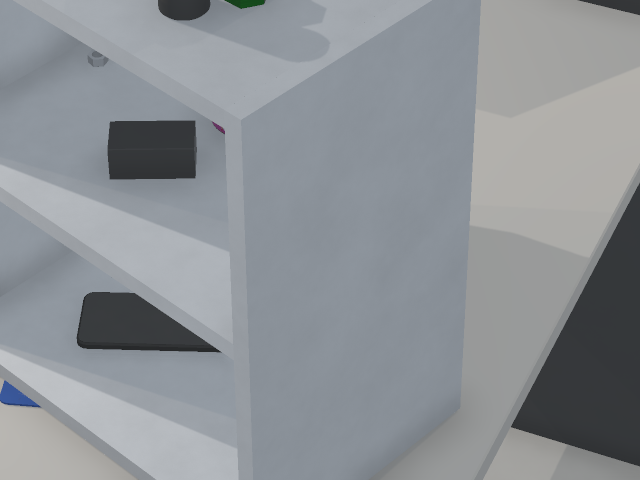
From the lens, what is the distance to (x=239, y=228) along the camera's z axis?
1.684 m

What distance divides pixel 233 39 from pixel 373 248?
0.771 feet

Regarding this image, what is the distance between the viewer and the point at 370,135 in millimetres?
1746

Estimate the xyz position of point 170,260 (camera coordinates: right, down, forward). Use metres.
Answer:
(-0.121, 0.017, 1.848)

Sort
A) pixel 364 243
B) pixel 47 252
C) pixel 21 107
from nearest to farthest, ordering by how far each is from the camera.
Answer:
pixel 364 243 → pixel 21 107 → pixel 47 252

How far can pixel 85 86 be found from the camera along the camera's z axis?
2.026 m

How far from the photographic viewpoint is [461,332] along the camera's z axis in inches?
78.84

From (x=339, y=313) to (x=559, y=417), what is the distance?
3.924 feet

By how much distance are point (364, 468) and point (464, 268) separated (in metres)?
0.197

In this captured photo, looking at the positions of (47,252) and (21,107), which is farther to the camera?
(47,252)

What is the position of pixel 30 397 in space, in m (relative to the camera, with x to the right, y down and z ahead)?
(-0.264, 0.144, 2.077)

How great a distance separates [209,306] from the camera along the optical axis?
1.806m

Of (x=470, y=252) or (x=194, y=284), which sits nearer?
(x=194, y=284)

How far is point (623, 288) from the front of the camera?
279.5cm

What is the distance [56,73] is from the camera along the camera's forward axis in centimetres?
204.1

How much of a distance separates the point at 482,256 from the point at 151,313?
0.336 meters

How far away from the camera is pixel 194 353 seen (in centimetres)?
209.8

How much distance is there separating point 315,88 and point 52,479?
524 mm

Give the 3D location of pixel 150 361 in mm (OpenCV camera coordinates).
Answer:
(-156, 112, 2090)

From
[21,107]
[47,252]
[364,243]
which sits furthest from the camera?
[47,252]

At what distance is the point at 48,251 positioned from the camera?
218.0 cm

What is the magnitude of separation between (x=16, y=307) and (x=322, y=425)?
392 mm
